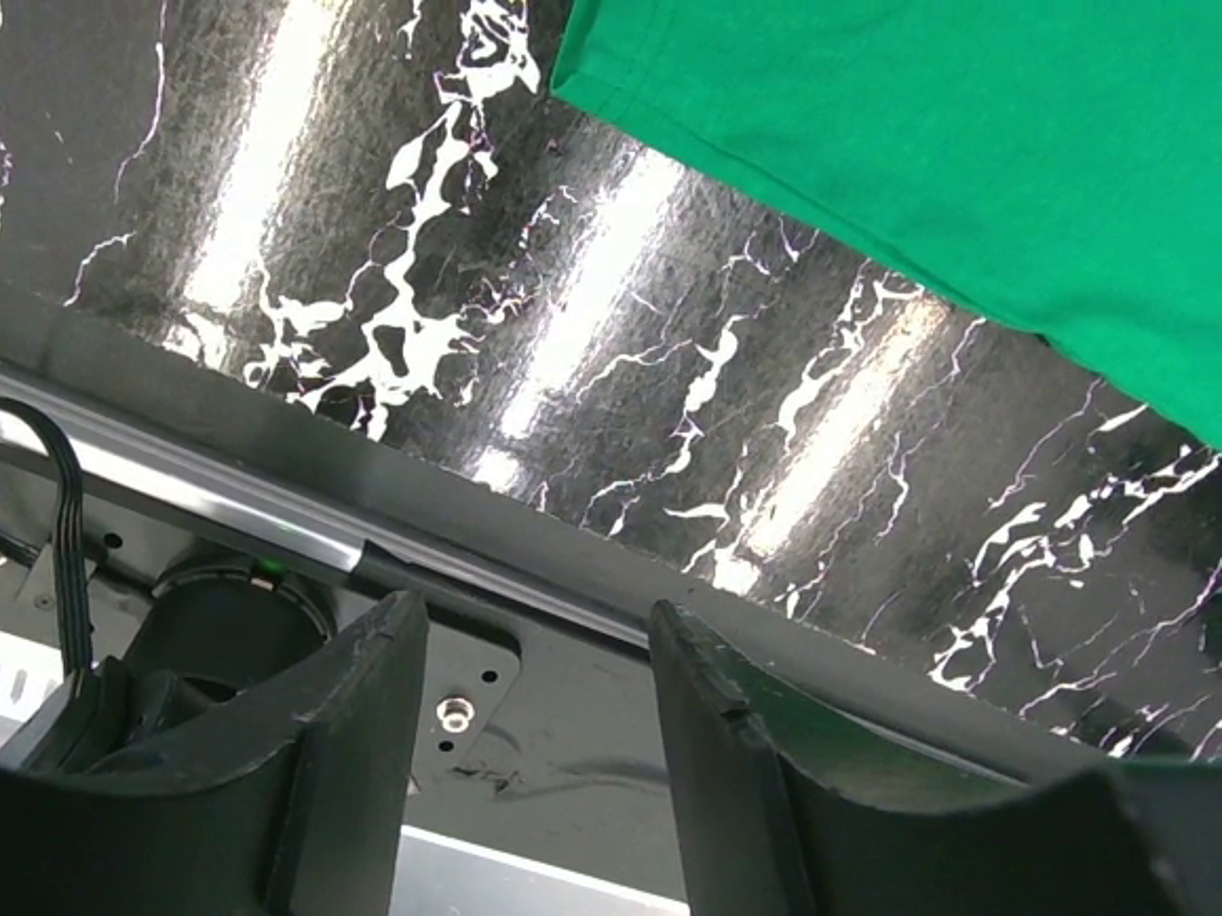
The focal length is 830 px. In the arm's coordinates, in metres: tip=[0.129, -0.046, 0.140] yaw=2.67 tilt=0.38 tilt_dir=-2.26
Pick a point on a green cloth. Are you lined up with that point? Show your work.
Green cloth: at (1018, 153)
Going straight down, the gripper lands at: (509, 374)
Offset right in the picture ≈ 0.151 m
Offset up in the picture ≈ 0.069 m
Picture right, in the arm's axes = (cos(yaw), sin(yaw)) = (cos(2.67), sin(2.67)) = (-0.891, 0.454)
Picture up, in the arm's axes = (-sin(yaw), cos(yaw)) = (-0.454, -0.891)
Move = offset right × picture right + offset up × picture up = 0.151 × (-0.891, 0.454) + 0.069 × (-0.454, -0.891) = (-0.166, 0.007) m
New position = tip + move = (0.129, -0.046) + (-0.166, 0.007) = (-0.037, -0.039) m
Length of the move = √((-0.166)² + 0.007²) = 0.166 m
Lined up (within 0.02 m)? 0.166 ≥ 0.02, so no
